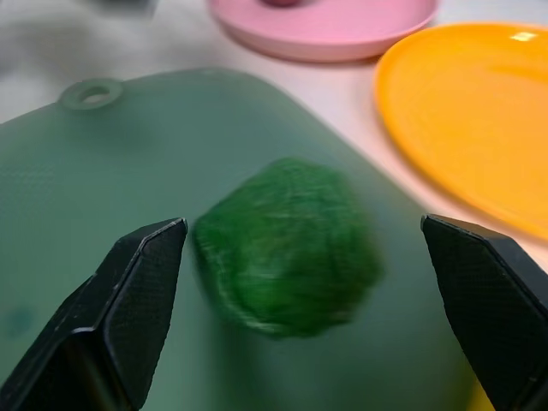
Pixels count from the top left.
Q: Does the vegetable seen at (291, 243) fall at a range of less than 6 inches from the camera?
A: yes
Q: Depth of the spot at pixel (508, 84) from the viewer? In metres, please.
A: I'd estimate 0.229 metres.
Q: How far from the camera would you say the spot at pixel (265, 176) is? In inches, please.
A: Roughly 4.4 inches from the viewpoint.
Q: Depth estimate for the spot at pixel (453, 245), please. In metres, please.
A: Around 0.084 metres.
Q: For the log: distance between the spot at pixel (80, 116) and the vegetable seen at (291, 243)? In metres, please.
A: 0.167 metres
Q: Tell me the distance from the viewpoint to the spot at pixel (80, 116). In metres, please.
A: It's roughly 0.198 metres from the lens.
